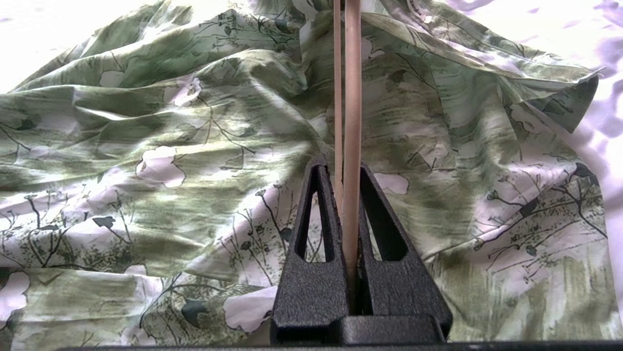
- Tell me how far into the scene the spot @ (170,122) sits, measured from the camera. (in cm)
- 30.6 centimeters.
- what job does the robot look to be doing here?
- handling a patterned item on a surface
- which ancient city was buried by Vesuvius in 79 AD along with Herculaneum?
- Pompeii
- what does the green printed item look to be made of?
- It looks like thin woven fabric.
- How far is the spot @ (170,122) located from the point at (478,113)? (in cm)
- 29.3 centimeters.
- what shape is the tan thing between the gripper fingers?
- long, thin and straight
